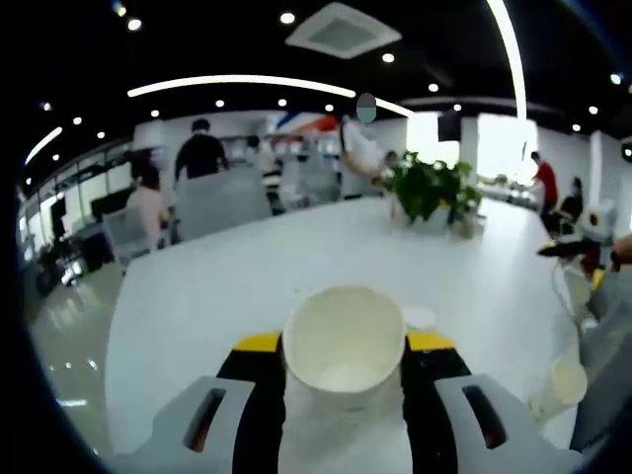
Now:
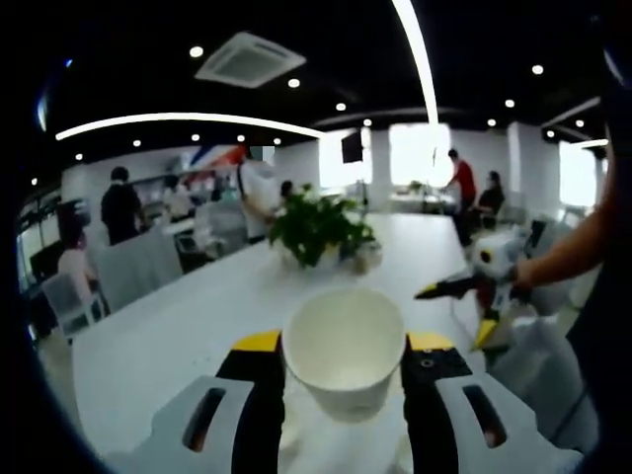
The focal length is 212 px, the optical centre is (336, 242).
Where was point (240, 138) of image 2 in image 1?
[328, 108]
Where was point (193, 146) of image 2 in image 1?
[279, 111]
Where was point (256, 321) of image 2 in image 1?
[369, 259]
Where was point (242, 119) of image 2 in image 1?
[332, 89]
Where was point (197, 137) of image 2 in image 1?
[283, 102]
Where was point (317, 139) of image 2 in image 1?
[406, 118]
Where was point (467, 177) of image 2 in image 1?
[550, 180]
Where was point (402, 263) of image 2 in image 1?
[501, 237]
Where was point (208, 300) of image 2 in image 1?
[310, 237]
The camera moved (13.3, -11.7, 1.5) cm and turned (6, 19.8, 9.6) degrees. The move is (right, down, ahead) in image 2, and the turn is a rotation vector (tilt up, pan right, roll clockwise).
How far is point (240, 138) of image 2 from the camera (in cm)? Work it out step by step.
In image 1: (328, 108)
Lens distortion: too large to triangulate
Depth: about 474.5 cm
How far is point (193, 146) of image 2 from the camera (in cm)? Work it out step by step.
In image 1: (279, 111)
Lens distortion: too large to triangulate
Depth: about 386.0 cm
